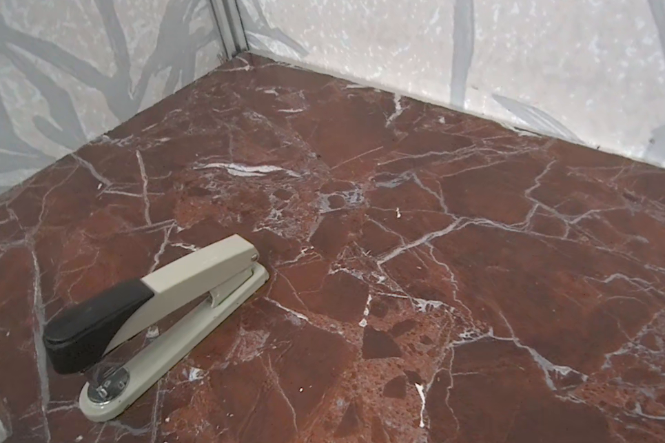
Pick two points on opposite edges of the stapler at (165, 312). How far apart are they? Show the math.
True span: about 13.8 cm
Opposite edges: (76, 372), (256, 252)
Span in pixels = sqrt((256 - 76)^2 + (372 - 252)^2) = 216 px
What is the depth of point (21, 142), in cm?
59.1
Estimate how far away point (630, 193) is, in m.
0.373
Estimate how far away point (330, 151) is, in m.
0.477
